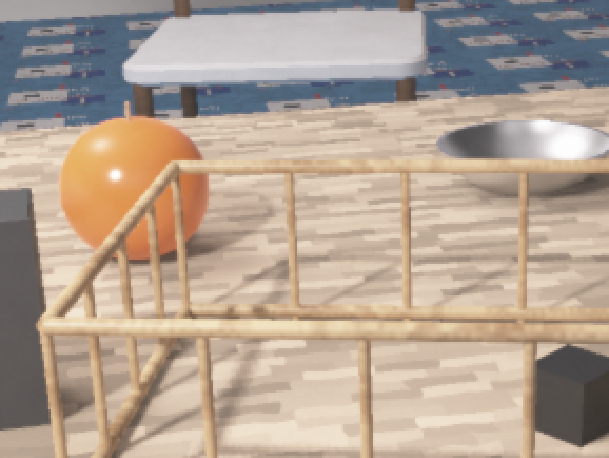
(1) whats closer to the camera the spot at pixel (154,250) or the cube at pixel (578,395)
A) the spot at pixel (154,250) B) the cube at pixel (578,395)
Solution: B) the cube at pixel (578,395)
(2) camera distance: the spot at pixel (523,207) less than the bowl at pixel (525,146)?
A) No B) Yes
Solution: B) Yes
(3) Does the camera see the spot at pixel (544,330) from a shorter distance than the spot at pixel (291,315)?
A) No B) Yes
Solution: B) Yes
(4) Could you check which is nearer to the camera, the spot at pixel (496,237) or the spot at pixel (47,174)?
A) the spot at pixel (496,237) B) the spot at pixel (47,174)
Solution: A) the spot at pixel (496,237)
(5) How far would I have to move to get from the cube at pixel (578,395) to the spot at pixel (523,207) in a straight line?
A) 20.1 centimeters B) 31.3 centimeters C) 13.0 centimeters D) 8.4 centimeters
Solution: C) 13.0 centimeters
